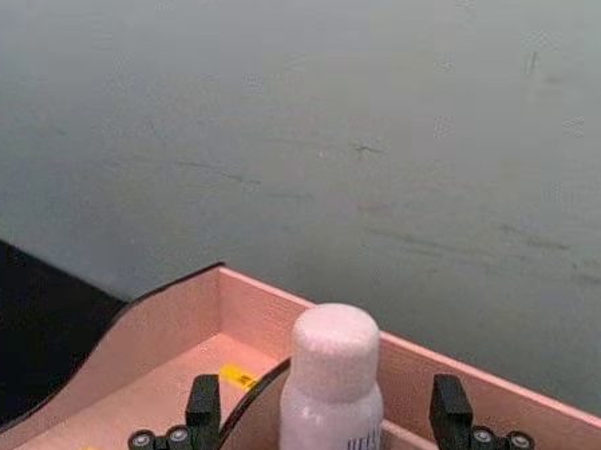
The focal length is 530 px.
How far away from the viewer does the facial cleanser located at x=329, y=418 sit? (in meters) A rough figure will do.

0.21 meters

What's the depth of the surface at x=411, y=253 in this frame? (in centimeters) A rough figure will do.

38 centimeters

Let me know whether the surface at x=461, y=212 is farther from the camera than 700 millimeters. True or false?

false

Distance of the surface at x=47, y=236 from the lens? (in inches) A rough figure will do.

27 inches

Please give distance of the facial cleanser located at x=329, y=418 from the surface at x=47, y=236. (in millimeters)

589 millimeters

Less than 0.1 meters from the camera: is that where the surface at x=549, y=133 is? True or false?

false

